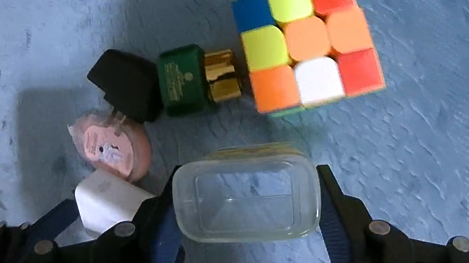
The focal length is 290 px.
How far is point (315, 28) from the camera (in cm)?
11.6
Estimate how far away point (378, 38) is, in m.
0.158
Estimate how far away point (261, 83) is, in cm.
11.9
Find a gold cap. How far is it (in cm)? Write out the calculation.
Position in the image: (221, 76)
Endpoints: (217, 51), (226, 100)
Span in pixels = √((226 − 217)² + (100 − 51)²) = 50 px
True span ≈ 2.7 cm
Distance from the camera = focal length × true span ÷ span in pixels = 290 × 2.7 ÷ 50 = 15.7 cm
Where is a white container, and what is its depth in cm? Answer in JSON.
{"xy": [108, 201], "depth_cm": 14.7}
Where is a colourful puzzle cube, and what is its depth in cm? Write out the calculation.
Position in the image: (310, 52)
Endpoints: (246, 59), (368, 27)
Span in pixels = √((368 − 246)² + (59 − 27)²) = 126 px
True span ≈ 5.3 cm
Distance from the camera = focal length × true span ÷ span in pixels = 290 × 5.3 ÷ 126 = 12.2 cm
